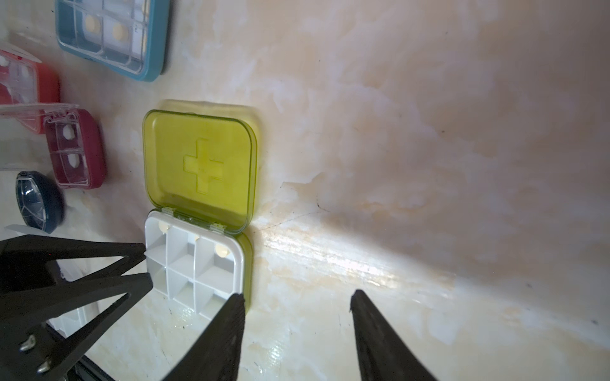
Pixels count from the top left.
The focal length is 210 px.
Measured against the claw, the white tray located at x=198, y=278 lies left.
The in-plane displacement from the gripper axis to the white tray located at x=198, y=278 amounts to 7.5 centimeters left and 3.9 centimeters down.
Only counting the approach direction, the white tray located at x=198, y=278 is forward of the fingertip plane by 4.9 centimeters.
